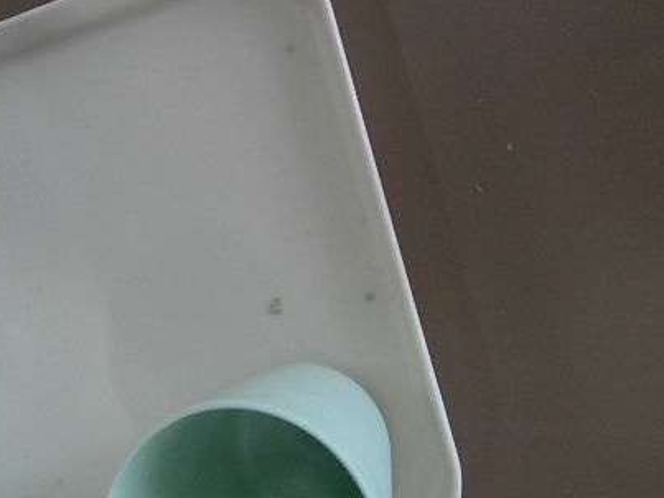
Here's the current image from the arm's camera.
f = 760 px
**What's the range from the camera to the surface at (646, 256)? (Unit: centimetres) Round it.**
Relative to the camera, the surface at (646, 256) sits at a depth of 25 cm.

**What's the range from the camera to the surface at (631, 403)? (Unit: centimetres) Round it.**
Relative to the camera, the surface at (631, 403) sits at a depth of 25 cm.

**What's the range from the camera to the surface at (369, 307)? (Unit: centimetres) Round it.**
Relative to the camera, the surface at (369, 307) sits at a depth of 26 cm.

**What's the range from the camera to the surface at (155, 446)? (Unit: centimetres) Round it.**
Relative to the camera, the surface at (155, 446) sits at a depth of 23 cm.

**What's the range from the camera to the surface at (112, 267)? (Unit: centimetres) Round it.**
Relative to the camera, the surface at (112, 267) sits at a depth of 28 cm.

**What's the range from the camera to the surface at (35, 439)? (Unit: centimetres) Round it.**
Relative to the camera, the surface at (35, 439) sits at a depth of 30 cm.

